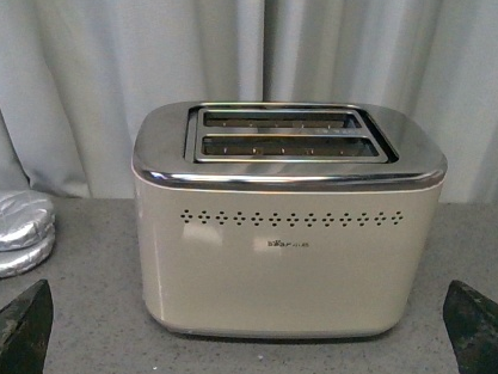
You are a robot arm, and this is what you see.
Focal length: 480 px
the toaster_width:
0.230m
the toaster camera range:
0.352m
